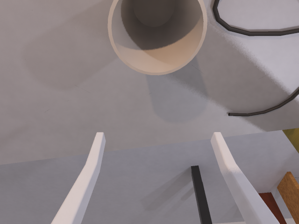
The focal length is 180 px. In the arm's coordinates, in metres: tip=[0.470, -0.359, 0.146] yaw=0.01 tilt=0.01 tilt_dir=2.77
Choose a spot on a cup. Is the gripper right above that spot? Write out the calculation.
Cup: at (156, 33)
Where the gripper would land: (152, 38)
Gap right in the image ≈ 0.005 m
Gap up in the image ≈ 0.016 m
Image right, in the arm's axes = (cos(yaw), sin(yaw)) = (cos(0.01), sin(0.01)) = (1.000, 0.010)
Image up, in the arm's axes = (-sin(yaw), cos(yaw)) = (-0.010, 1.000)
Move = gap right × image right + gap up × image up = 0.005 × (1.000, 0.010) + 0.016 × (-0.010, 1.000) = (0.005, 0.016) m
Goal = tip + move = (0.470, -0.359) + (0.005, 0.016) = (0.475, -0.343) m
Distance to move = √(0.005² + 0.016²) = 0.017 m
Lined up (within 0.02 m)? 0.017 < 0.02, so yes
